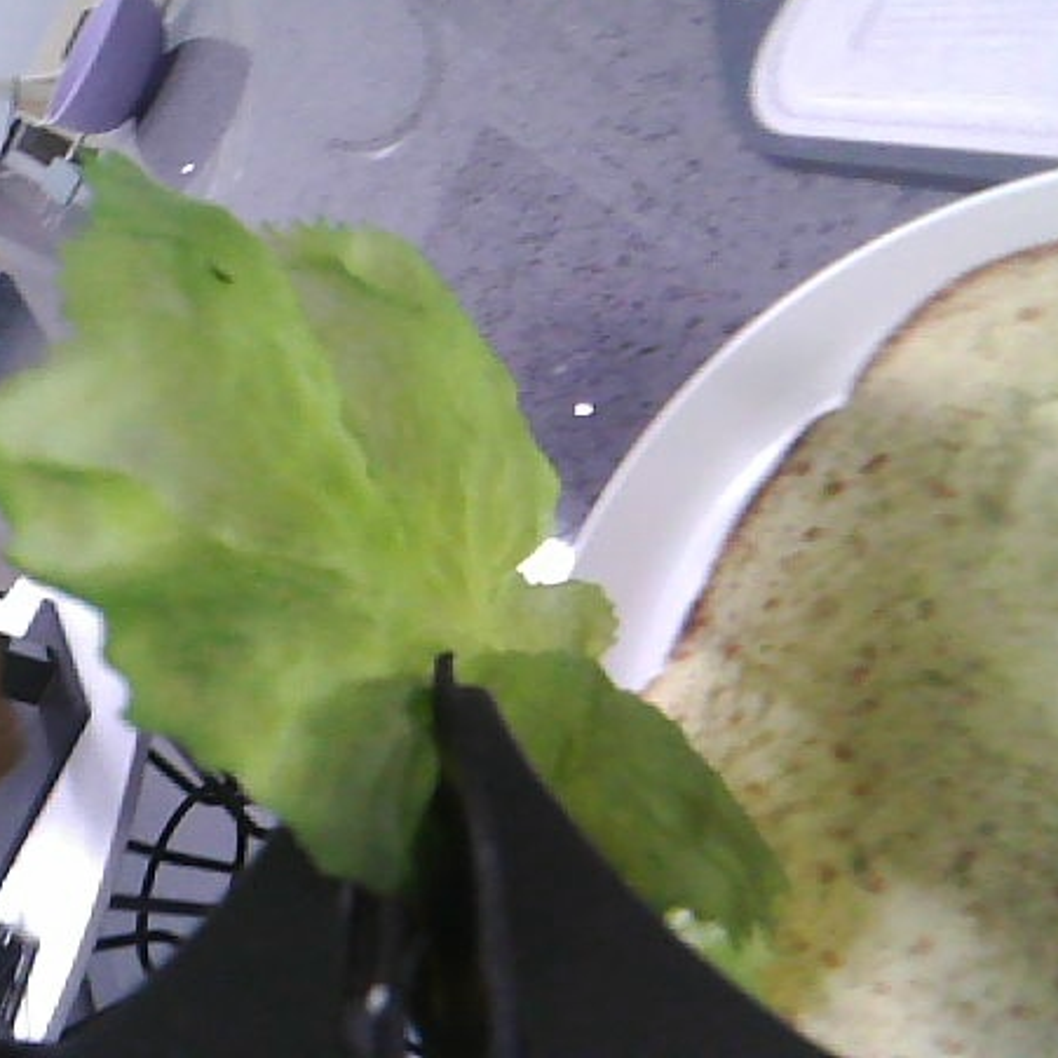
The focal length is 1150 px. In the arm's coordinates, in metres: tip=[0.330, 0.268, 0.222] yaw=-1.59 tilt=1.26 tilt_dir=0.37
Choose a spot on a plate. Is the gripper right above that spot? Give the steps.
Plate: at (650, 540)
Where the gripper would land: (889, 952)
Offset right in the picture ≈ -0.035 m
Offset up in the picture ≈ 0.097 m
Picture right, in the arm's axes = (cos(yaw), sin(yaw)) = (cos(-1.59), sin(-1.59)) = (-0.019, -1.000)
Picture up, in the arm's axes = (-sin(yaw), cos(yaw)) = (1.000, -0.019)
Move = offset right × picture right + offset up × picture up = -0.035 × (-0.019, -1.000) + 0.097 × (1.000, -0.019) = (0.098, 0.033) m
New position = tip + move = (0.330, 0.268) + (0.098, 0.033) = (0.428, 0.301) m
Distance to move = √(0.098² + 0.033²) = 0.103 m
Lined up (within 0.02 m)? 0.103 ≥ 0.02, so no
